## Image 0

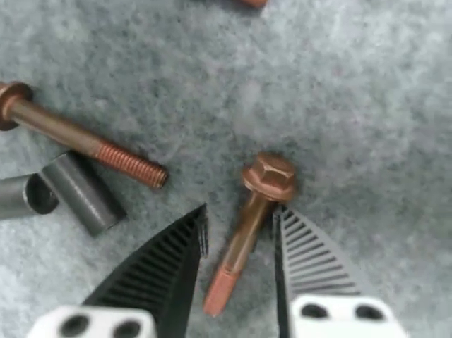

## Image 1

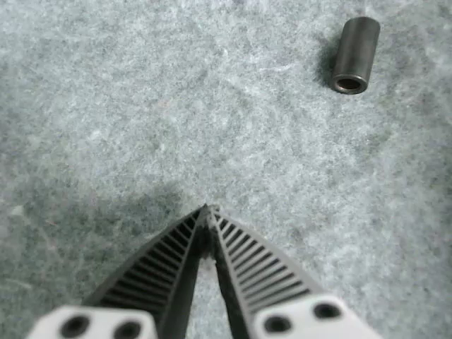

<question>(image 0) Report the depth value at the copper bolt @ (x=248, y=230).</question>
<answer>The copper bolt @ (x=248, y=230) sits 0.119 metres from the camera.</answer>
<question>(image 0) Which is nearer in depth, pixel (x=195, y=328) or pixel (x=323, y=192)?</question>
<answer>Comparing pixel (x=195, y=328) with pixel (x=323, y=192), the nearer to the camera is pixel (x=323, y=192).</answer>
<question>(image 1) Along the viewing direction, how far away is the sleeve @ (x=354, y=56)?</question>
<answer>The depth of the sleeve @ (x=354, y=56) is 0.151 metres.</answer>
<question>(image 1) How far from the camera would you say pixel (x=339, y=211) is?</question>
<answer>The camera sees pixel (x=339, y=211) at a depth of 0.149 metres.</answer>
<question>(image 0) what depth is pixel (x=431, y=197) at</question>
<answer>The distance between the camera and pixel (x=431, y=197) comes out to 0.110 metres.</answer>
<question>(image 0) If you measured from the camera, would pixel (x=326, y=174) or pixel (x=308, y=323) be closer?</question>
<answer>Pixel (x=326, y=174) and pixel (x=308, y=323) differ in depth, and the closer of them is pixel (x=308, y=323).</answer>
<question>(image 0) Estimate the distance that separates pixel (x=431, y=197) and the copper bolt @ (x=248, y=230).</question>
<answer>The distance separating pixel (x=431, y=197) and the copper bolt @ (x=248, y=230) is roughly 0.064 metres.</answer>
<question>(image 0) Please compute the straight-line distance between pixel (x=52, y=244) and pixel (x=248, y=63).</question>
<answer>The actual distance between pixel (x=52, y=244) and pixel (x=248, y=63) is close to 0.119 metres.</answer>
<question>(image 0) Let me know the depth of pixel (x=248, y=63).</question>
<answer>From the look of it, pixel (x=248, y=63) is 0.108 metres from the camera.</answer>
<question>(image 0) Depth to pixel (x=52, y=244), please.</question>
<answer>The z-distance from the camera to pixel (x=52, y=244) is 0.147 metres.</answer>
